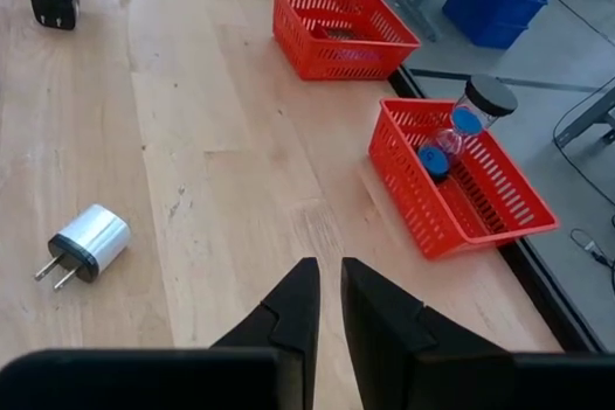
Q1. Would swinging the camera right bring the black-and-white wall plug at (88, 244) closer to the middle of the image?
A1. No.

Q2. Should a planner that only sees the right half of the picture be able to grasp the black-and-white wall plug?
A2. No.

